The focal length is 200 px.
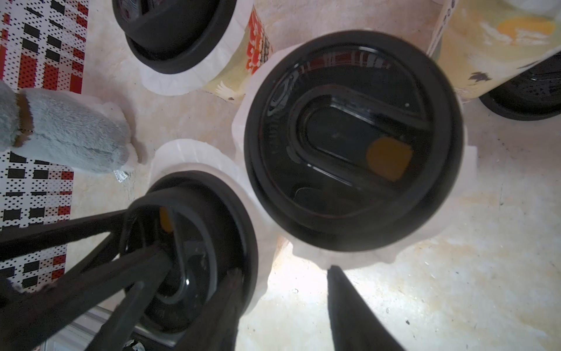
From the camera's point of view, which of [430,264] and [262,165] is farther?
[430,264]

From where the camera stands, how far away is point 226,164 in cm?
10.7

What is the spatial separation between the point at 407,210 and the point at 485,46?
12.3 centimetres

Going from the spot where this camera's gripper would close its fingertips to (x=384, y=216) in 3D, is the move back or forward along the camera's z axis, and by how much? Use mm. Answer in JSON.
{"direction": "back", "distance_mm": 26}

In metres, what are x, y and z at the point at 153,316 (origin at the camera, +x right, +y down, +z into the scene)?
(-0.071, 0.073, 0.107)

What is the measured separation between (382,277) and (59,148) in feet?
1.64

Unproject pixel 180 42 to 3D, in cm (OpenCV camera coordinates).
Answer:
(-6.2, -7.4, 11.9)

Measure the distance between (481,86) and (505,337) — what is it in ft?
0.76

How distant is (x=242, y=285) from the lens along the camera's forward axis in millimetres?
98

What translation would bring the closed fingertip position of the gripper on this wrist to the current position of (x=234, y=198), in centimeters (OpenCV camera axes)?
(-2.6, -3.8, 0.8)

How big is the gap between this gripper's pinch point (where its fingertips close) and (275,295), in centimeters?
21.3

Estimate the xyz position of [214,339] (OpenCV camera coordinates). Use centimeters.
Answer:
(-2.1, 4.8, 6.0)

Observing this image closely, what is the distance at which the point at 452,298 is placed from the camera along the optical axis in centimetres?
21.2

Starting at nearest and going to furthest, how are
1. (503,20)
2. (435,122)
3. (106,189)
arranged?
1. (435,122)
2. (503,20)
3. (106,189)

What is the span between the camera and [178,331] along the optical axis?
0.10m

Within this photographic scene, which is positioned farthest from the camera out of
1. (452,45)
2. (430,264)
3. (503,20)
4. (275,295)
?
(275,295)

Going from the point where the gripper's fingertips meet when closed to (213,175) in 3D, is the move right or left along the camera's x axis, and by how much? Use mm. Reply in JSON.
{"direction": "left", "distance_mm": 38}

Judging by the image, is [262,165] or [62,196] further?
[62,196]

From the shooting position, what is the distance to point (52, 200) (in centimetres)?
44.3

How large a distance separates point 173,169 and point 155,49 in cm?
7.0

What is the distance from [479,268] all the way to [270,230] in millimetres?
244

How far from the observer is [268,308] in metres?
0.28

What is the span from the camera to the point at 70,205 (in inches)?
18.35

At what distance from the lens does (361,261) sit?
0.293 feet

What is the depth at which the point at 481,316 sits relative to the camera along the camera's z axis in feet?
0.67

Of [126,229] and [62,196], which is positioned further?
[62,196]

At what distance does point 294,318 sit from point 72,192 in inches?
22.54
